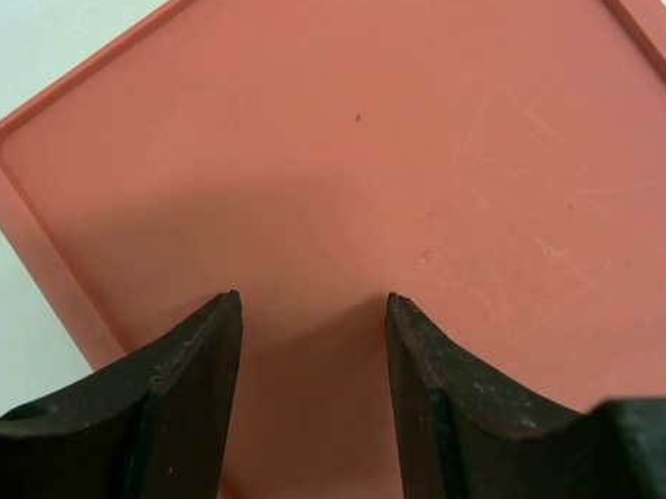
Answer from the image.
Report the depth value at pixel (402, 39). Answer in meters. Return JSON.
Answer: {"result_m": 0.158}
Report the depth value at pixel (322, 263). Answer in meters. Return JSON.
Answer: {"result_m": 0.155}
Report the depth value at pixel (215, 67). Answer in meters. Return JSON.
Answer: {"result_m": 0.159}
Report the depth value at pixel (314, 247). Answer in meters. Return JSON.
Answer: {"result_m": 0.155}
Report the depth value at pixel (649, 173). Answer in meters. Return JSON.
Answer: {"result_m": 0.153}
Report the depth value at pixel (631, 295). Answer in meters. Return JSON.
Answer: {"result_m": 0.151}
